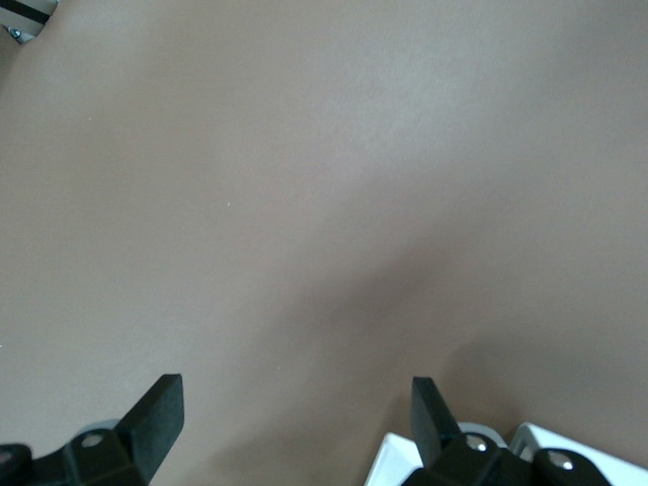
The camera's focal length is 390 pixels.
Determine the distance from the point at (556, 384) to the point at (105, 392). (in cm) 45.3 cm
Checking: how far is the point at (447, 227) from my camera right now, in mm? 333 mm
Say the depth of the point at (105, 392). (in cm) 42.3 cm
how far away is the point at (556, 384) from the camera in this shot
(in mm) 344 mm
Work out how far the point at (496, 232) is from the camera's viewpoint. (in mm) 327 mm
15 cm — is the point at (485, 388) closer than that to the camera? no
